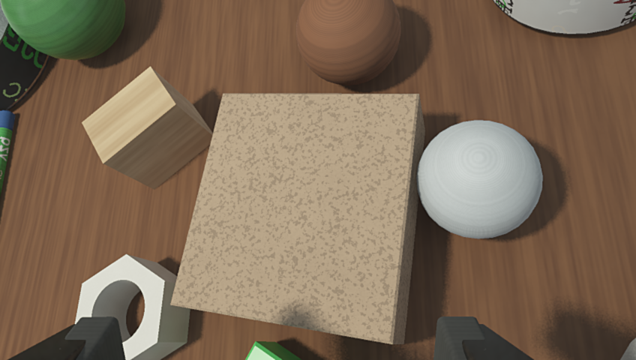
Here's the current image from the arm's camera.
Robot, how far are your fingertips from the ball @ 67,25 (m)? 0.195 m
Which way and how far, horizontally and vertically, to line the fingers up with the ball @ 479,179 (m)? 0.056 m to the right, 0.020 m up
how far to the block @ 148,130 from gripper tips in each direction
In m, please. 0.062 m to the left, 0.021 m up, 0.101 m forward
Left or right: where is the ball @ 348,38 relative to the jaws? right
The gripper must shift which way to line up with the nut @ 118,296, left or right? left
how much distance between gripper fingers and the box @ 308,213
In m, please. 0.061 m
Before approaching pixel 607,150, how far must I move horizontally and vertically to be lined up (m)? 0.112 m to the right, 0.020 m up
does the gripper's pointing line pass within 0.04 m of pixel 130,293 no
